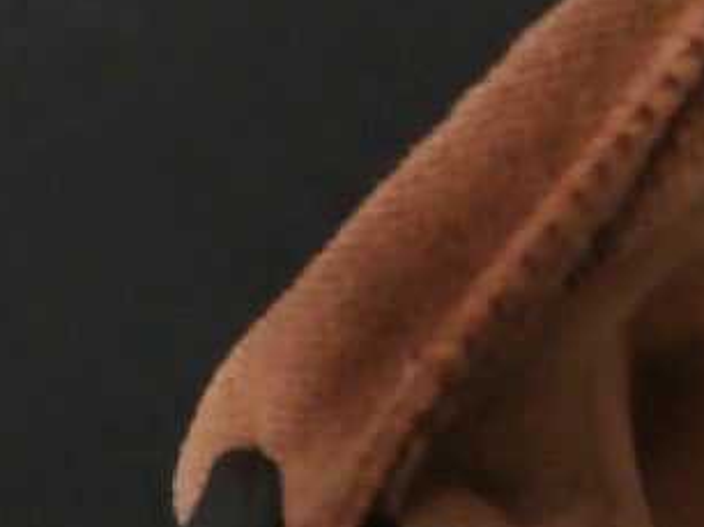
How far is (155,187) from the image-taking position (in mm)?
481

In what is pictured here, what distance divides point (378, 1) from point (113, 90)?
12.8cm

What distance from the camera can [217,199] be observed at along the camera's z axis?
46.7 centimetres

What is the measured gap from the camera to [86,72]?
523 mm

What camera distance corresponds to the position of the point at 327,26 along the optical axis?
1.603 ft

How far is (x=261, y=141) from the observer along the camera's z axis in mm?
474

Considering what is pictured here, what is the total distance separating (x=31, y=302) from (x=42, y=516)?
9.3cm

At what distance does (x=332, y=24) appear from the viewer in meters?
0.488

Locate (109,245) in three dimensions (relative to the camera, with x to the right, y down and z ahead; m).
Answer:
(-0.102, -0.008, 0.473)

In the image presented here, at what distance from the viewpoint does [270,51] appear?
49.4 centimetres

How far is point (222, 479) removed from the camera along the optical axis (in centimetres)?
10.8

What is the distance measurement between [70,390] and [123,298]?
0.043 meters

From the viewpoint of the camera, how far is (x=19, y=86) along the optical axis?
20.96 inches

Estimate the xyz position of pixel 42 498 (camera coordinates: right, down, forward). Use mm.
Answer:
(-118, 89, 429)

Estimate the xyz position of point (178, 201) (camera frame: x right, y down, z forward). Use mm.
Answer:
(-73, -26, 473)
